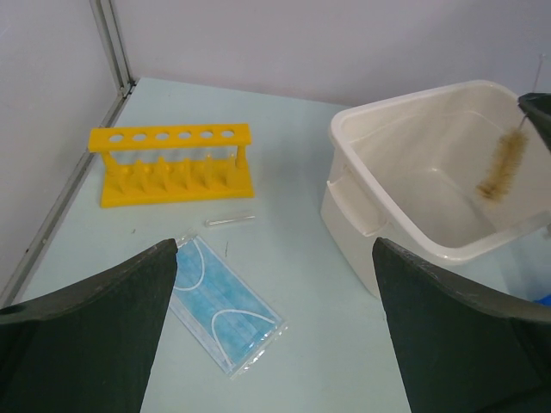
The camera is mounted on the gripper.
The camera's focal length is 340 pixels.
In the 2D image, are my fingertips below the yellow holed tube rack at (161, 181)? Yes.
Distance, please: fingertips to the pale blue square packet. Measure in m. About 0.316 m from the pale blue square packet.
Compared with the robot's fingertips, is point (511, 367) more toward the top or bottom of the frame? Point (511, 367) is closer to the bottom edge than the robot's fingertips.
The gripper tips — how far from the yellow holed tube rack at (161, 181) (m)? approx 0.435 m
